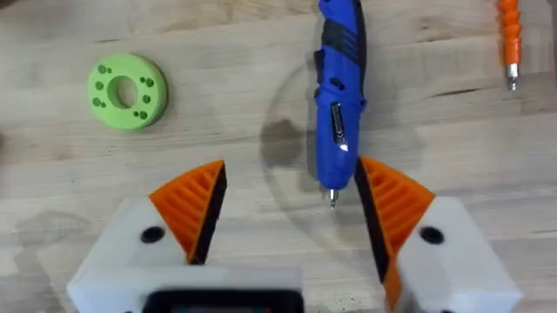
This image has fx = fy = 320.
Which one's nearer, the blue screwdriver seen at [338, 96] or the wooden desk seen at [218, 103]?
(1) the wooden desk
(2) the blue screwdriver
2
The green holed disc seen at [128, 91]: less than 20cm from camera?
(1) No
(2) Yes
1
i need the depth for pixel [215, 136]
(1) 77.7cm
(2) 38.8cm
2
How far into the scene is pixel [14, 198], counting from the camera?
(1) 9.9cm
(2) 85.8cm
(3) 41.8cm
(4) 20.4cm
3
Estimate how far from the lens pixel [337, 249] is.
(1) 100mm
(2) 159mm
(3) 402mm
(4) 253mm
3
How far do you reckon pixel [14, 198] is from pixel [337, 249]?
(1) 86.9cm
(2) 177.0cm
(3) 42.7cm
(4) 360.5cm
3
